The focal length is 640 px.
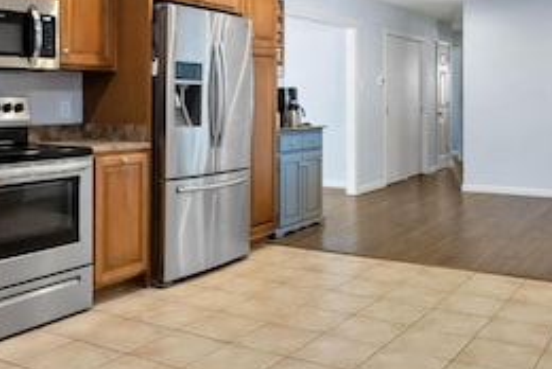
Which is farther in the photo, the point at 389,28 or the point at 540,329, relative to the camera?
the point at 389,28

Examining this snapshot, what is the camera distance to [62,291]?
3.43m

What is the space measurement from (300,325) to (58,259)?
1.27 m

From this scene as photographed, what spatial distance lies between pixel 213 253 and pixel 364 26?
405 cm

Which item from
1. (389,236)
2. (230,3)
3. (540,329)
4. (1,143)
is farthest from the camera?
(389,236)

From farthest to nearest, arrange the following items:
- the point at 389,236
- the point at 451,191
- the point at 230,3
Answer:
the point at 451,191, the point at 389,236, the point at 230,3

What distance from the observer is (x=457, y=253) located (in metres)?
4.61

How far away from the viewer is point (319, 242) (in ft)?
16.5

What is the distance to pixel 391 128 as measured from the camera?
26.6ft

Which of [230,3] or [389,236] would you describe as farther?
[389,236]

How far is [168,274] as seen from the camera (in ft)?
13.0

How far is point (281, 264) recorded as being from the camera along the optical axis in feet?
14.6

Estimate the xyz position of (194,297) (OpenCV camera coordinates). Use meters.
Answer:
(-0.45, 0.64, 3.77)

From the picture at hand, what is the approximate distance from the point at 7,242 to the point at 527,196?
571cm

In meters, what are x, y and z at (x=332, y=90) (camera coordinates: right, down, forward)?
(0.72, -1.20, 7.96)

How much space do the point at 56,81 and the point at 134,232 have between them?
3.51 feet

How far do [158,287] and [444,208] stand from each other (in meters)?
3.44

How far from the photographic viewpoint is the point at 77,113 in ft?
13.6

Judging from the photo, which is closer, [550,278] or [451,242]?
[550,278]

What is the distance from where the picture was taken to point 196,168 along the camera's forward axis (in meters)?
4.04

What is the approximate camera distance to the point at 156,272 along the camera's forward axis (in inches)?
157

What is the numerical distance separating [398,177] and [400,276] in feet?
14.5

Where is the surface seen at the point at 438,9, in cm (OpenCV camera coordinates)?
(218, -235, 827)
